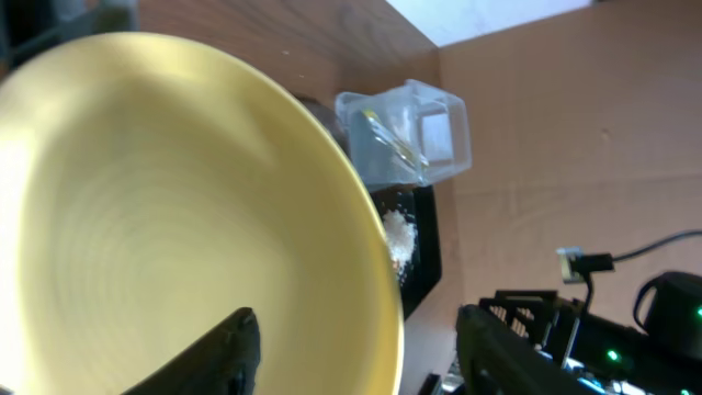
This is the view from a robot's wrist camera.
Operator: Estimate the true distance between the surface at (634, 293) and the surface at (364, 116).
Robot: ~80.2 cm
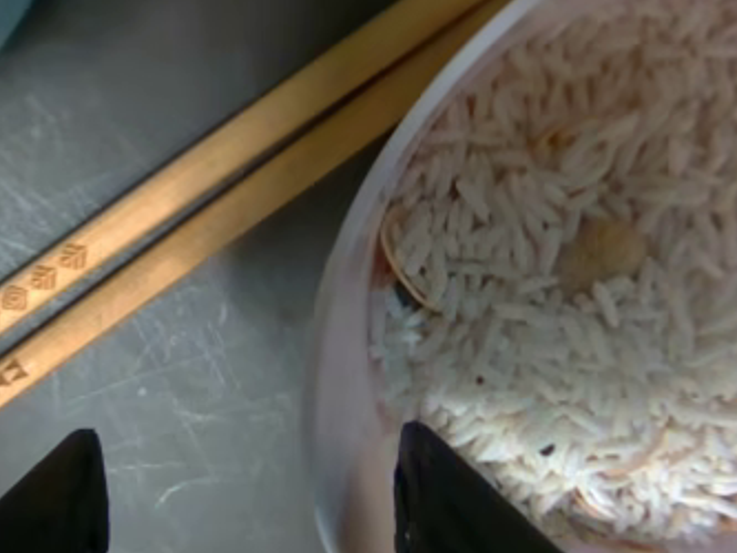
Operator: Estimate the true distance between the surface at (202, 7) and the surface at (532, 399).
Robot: ~8.4 cm
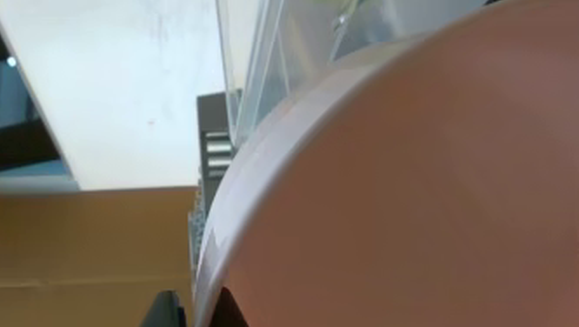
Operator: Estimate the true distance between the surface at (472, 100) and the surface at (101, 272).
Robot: ~123.3 cm
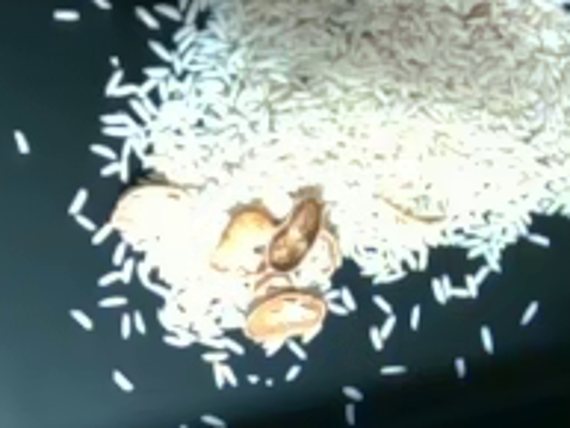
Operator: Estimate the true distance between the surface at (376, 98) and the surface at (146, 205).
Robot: ~6.4 cm
